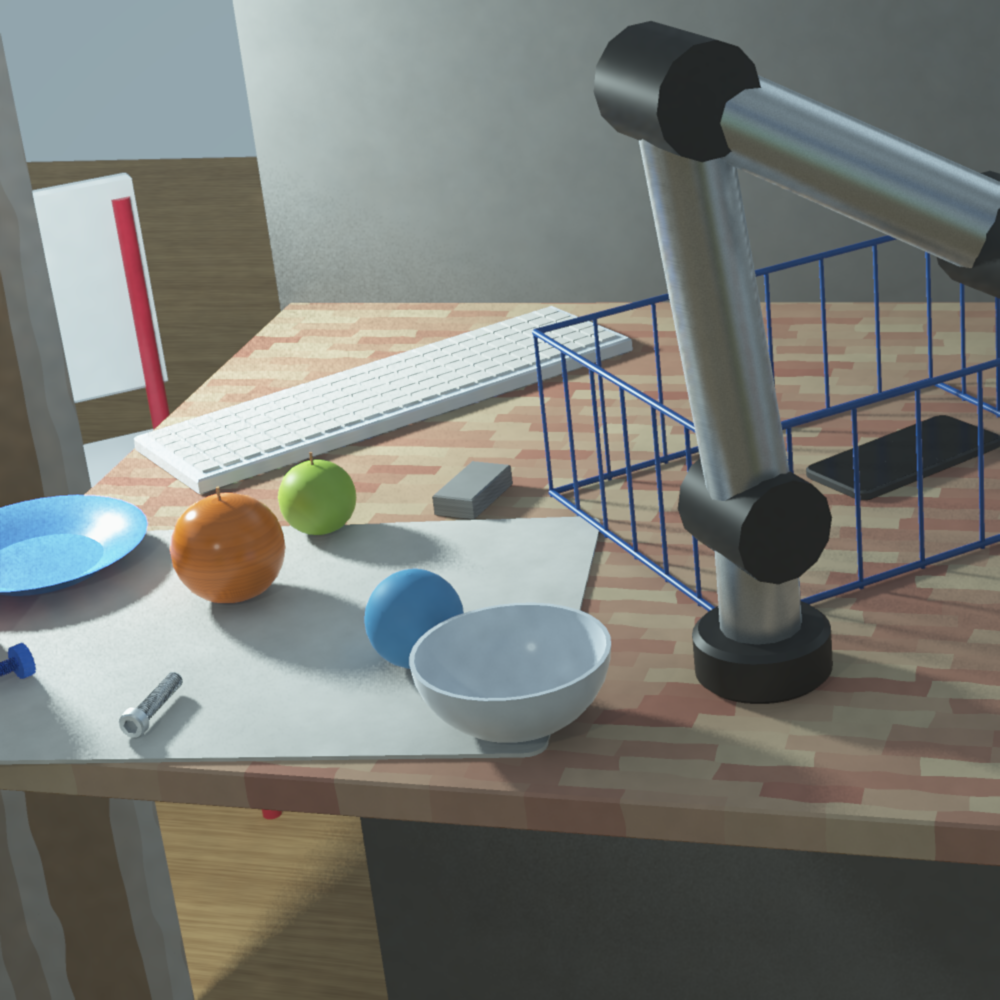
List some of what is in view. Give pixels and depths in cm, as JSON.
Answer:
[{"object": "keyboard", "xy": [369, 400], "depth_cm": 187.1}, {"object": "phone", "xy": [899, 457], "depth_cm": 166.6}]

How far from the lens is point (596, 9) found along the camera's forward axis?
1.967 metres

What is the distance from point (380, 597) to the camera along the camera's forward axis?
142.2cm

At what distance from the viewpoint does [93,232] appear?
3.081 meters

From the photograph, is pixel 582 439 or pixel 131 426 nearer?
pixel 582 439

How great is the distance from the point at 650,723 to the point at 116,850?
49.17 inches

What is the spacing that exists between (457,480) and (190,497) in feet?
0.756

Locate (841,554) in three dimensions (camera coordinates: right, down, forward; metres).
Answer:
(0.244, 0.039, 1.544)

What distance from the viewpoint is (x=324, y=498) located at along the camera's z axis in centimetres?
162.9

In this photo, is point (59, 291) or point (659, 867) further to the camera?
point (59, 291)

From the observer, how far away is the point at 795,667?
1.353 meters

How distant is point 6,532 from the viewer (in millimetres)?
1704

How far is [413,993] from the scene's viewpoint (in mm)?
2532

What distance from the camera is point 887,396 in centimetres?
144.4

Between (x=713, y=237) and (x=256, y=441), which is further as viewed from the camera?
(x=256, y=441)

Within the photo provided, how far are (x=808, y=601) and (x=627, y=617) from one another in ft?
0.407

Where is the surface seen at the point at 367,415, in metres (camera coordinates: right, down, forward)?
(-0.113, -0.072, 1.839)

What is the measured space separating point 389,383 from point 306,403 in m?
0.078
